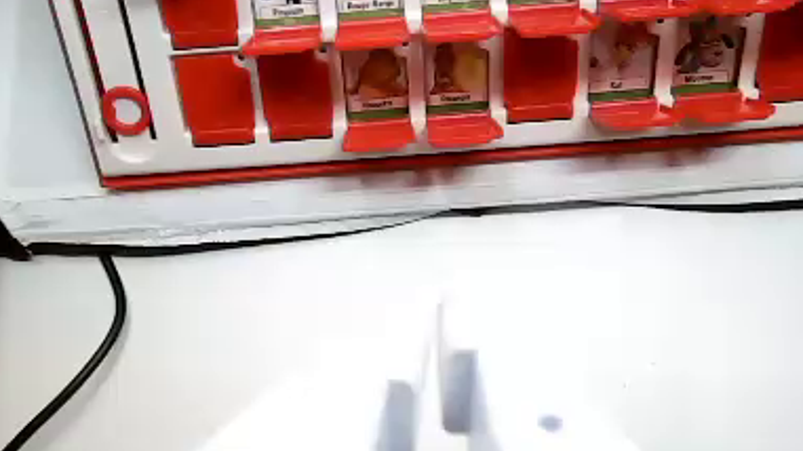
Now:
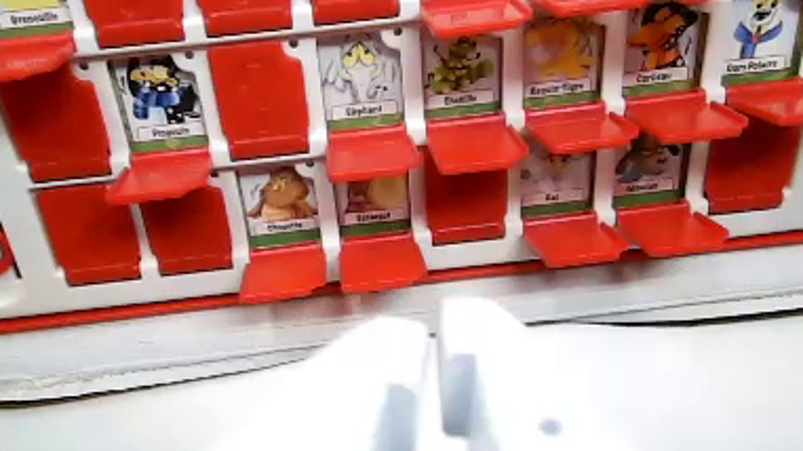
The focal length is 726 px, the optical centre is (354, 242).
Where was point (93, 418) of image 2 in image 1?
[206, 267]
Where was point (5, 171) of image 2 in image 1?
[152, 39]
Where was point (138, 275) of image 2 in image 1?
[252, 139]
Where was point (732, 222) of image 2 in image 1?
[780, 110]
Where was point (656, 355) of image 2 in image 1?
[705, 235]
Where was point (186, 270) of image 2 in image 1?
[293, 137]
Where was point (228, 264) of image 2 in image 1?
[329, 133]
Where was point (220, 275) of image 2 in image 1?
[321, 143]
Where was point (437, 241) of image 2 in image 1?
[512, 119]
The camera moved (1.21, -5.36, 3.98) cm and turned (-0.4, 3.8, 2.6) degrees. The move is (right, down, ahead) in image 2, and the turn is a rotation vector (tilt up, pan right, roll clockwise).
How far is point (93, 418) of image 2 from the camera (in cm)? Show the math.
In image 1: (206, 267)
Lens distortion: small
Without the rotation = (206, 267) rotated by (0.4, -3.8, -2.6) degrees = (156, 270)
Parallax in y = 270 − 418 = -148 px
Pixels from centre = 270 − 242 = 28 px
Depth = (focal length × move down − pixels from centre × move ahead) ÷ parallax = (726 × (-5.36) − 28 × 3.98) ÷ (-148) = (-3891.36 − 111.44) ÷ (-148) = -4002.8 ÷ (-148) = 27.0 cm
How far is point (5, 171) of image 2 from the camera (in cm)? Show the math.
In image 1: (152, 39)
Lens distortion: small
Without the rotation = (152, 39) rotated by (0.4, -3.8, -2.6) degrees = (89, 40)
Parallax in y = 40 − 171 = -131 px
Pixels from centre = 40 − 242 = -202 px
Depth = (focal length × move down − pixels from centre × move ahead) ÷ parallax = (726 × (-5.36) − (-202) × 3.98) ÷ (-131) = (-3891.36 − (-803.96)) ÷ (-131) = -3087.4 ÷ (-131) = 23.6 cm
